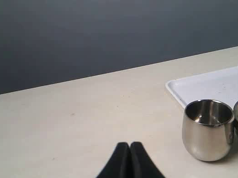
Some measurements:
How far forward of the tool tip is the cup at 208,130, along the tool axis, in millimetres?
Approx. 187mm.

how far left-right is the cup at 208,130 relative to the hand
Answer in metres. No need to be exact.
0.12m right.

